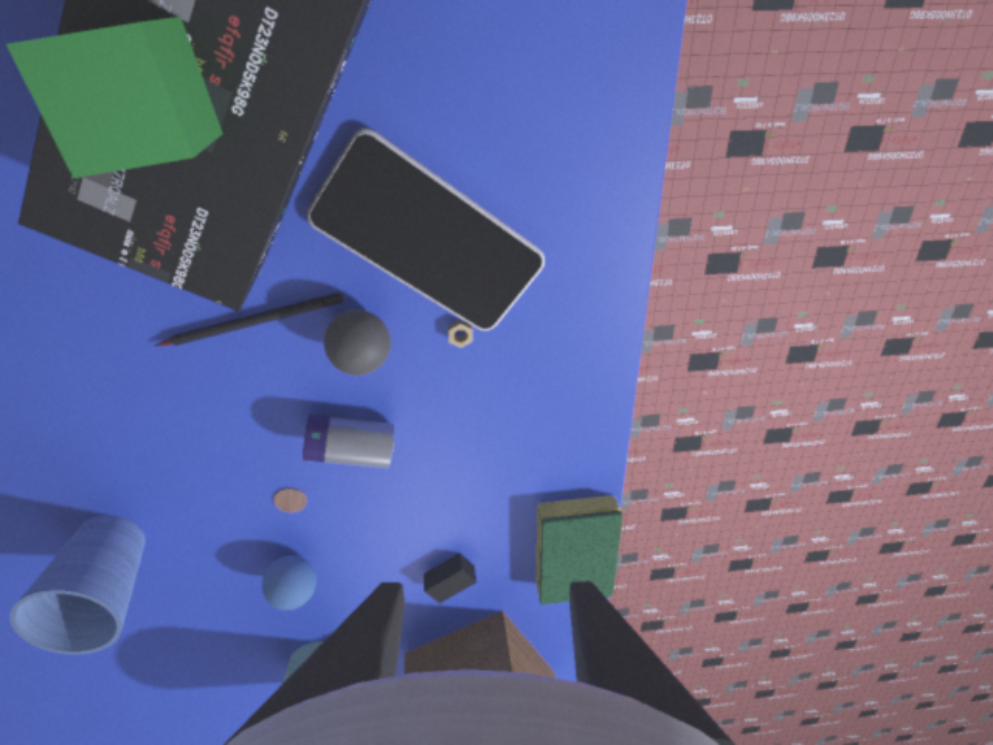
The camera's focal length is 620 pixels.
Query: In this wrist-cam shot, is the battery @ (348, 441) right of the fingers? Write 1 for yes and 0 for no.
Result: 0
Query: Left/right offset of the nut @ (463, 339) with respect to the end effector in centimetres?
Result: Should be 2.4 cm left.
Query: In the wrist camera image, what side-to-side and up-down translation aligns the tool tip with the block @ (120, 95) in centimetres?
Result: 13.7 cm left and 9.1 cm up, roughly.
